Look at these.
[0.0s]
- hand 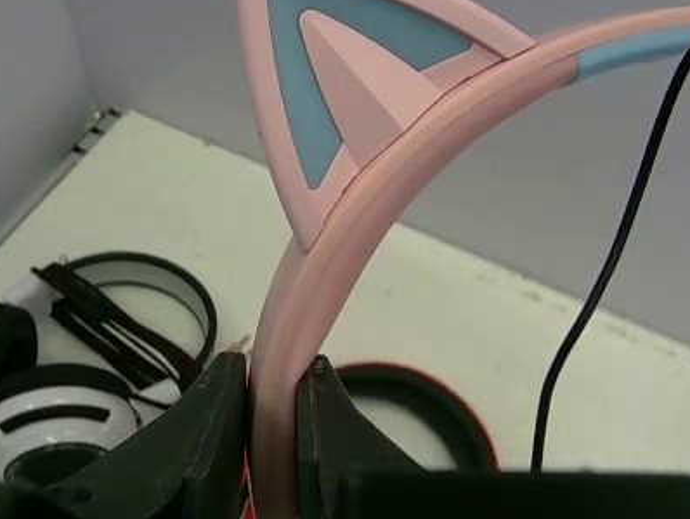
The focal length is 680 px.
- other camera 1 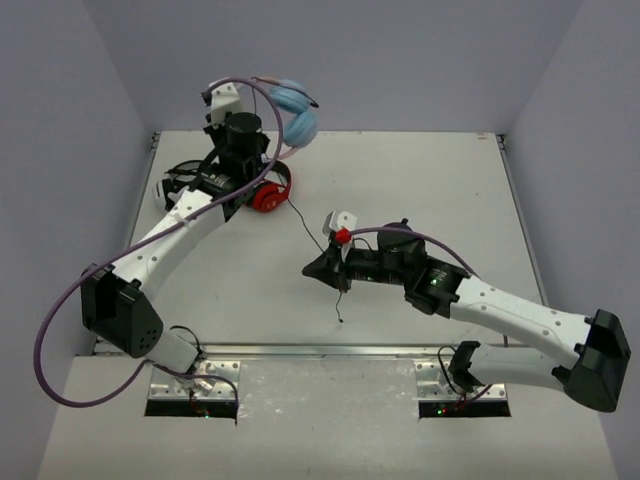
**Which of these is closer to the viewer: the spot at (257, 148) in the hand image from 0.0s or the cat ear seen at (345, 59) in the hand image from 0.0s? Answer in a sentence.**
The cat ear seen at (345, 59) in the hand image from 0.0s is in front.

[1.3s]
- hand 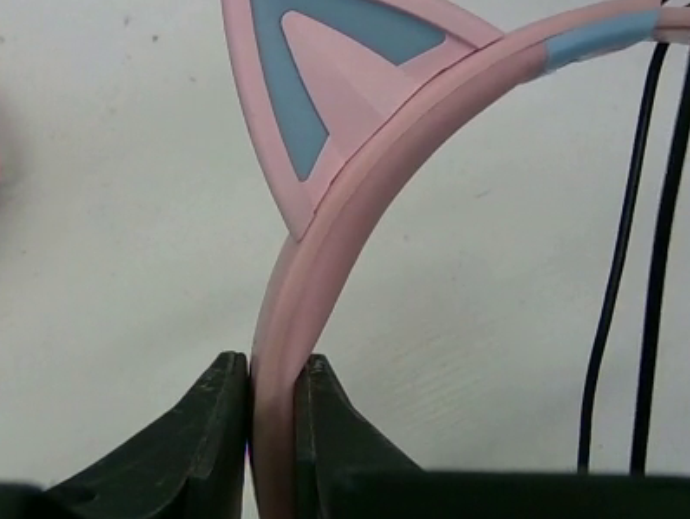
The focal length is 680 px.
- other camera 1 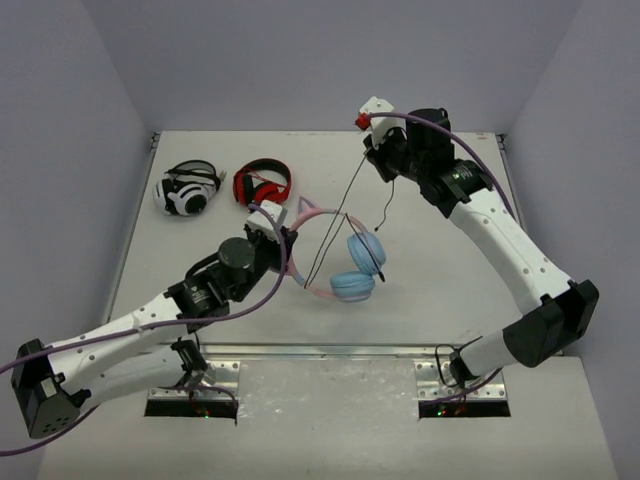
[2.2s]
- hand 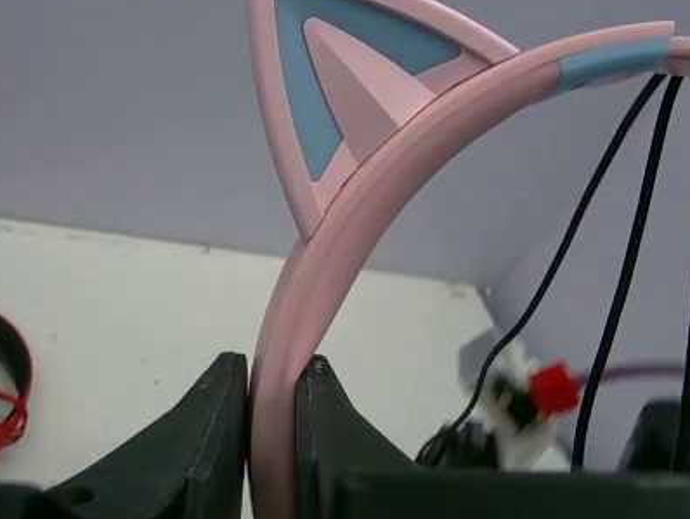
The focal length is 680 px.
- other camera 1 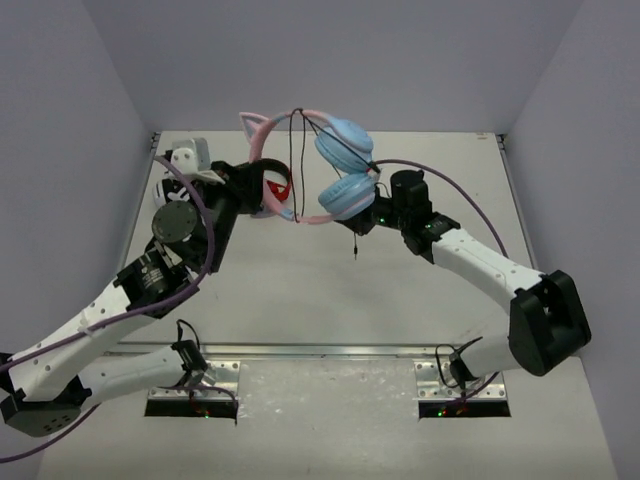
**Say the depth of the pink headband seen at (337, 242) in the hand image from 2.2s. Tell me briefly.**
Maybe 13.1 centimetres.

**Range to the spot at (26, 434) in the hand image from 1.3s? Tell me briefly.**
Roughly 33.8 centimetres.

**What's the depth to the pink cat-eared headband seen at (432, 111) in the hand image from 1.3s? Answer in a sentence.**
It's roughly 12.6 centimetres from the lens.

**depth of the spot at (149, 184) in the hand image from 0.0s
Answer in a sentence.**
It's about 60.6 centimetres away.

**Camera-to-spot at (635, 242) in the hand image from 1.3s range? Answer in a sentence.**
The depth is 44.4 centimetres.

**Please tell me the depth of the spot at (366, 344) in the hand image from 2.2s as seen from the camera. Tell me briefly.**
Somewhere near 84.7 centimetres.

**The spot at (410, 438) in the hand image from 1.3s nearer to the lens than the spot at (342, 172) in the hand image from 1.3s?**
No

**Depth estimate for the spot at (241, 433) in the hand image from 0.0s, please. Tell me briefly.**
About 12.6 centimetres from the camera.

